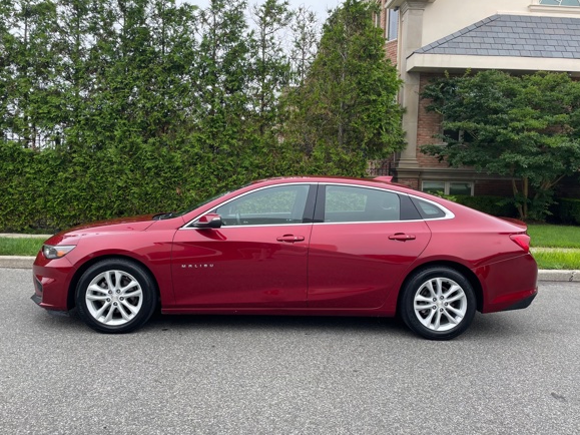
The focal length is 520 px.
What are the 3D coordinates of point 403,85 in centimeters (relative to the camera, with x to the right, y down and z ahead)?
(348, -405, 1597)

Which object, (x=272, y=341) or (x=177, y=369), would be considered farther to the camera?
(x=272, y=341)

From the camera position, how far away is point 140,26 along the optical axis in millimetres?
10378

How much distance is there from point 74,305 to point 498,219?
4197 mm

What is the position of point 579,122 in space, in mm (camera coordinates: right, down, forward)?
(7364, -2409, 13232)

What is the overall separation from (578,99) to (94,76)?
38.6 ft

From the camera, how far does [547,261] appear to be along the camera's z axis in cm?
833

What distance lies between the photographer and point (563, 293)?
23.0 feet

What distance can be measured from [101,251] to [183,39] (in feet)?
22.3

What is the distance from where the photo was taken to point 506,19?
16327 mm

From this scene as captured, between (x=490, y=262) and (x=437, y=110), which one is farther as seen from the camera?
(x=437, y=110)

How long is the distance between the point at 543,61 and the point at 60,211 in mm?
13363

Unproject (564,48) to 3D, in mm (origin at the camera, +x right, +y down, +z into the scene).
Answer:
(8065, -4961, 15254)

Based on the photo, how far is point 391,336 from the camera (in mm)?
4983

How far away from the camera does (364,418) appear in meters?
3.28

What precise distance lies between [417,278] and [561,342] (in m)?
1.51

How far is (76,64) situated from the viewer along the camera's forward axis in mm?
10447

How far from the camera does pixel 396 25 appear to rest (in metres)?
18.0

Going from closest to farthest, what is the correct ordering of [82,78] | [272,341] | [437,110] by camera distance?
[272,341] < [82,78] < [437,110]

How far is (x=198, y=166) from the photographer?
34.6 ft

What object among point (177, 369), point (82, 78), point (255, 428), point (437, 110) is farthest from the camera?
point (437, 110)

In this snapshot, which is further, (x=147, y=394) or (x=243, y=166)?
(x=243, y=166)

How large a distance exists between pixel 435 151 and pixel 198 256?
11.6 meters
